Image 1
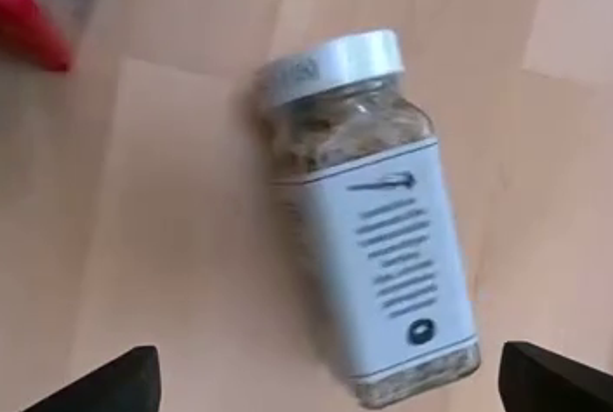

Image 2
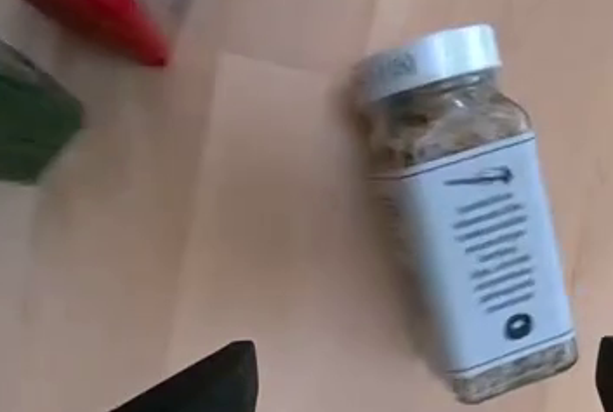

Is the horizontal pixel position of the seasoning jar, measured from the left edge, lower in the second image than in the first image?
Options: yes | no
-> no
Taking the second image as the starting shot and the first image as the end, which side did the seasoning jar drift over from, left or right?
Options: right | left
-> right
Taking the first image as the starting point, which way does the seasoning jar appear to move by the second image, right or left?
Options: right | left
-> right
